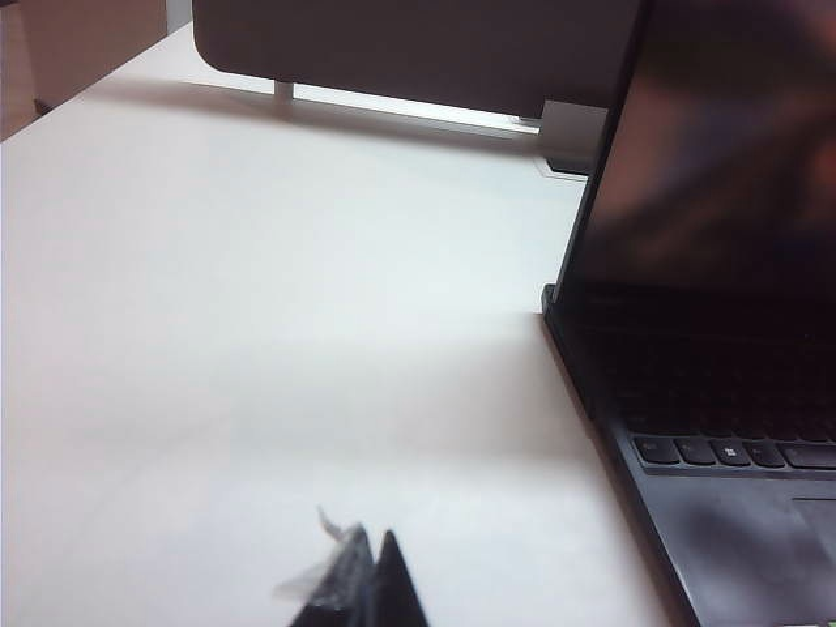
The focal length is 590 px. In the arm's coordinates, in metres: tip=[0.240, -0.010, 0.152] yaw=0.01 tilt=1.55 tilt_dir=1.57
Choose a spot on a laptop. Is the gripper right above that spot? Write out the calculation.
Laptop: at (712, 393)
Spot straight below the gripper: below the image
Offset right in the image ≈ 0.182 m
Offset up in the image ≈ 0.206 m
Image right, in the arm's axes = (cos(yaw), sin(yaw)) = (cos(0.01), sin(0.01)) = (1.000, 0.010)
Image up, in the arm's axes = (-sin(yaw), cos(yaw)) = (-0.010, 1.000)
Move = offset right · image right + offset up · image up = 0.182 · (1.000, 0.010) + 0.206 · (-0.010, 1.000) = (0.180, 0.208) m
Goal = tip + move = (0.240, -0.010) + (0.180, 0.208) = (0.420, 0.198) m
Length of the move = √(0.180² + 0.208²) = 0.275 m
Lined up (within 0.02 m)? 0.275 ≥ 0.02, so no
